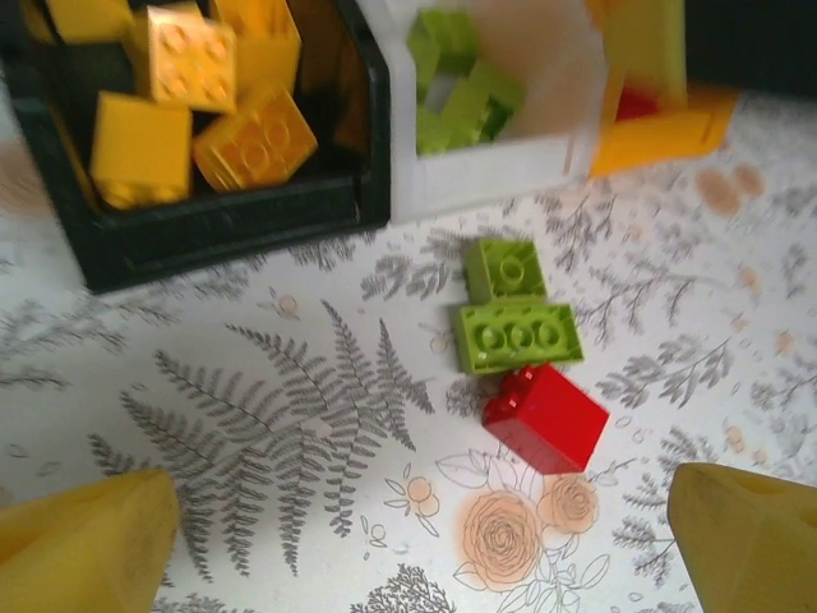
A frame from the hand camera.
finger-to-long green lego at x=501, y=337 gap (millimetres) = 157
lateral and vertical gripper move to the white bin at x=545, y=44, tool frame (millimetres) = right by 68, up by 83
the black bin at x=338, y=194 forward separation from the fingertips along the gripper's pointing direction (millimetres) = 133
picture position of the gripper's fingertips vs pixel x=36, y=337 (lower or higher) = lower
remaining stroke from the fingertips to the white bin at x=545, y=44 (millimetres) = 228
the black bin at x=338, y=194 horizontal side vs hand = left
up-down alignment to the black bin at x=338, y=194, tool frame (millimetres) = up by 25
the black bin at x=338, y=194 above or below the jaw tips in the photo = above
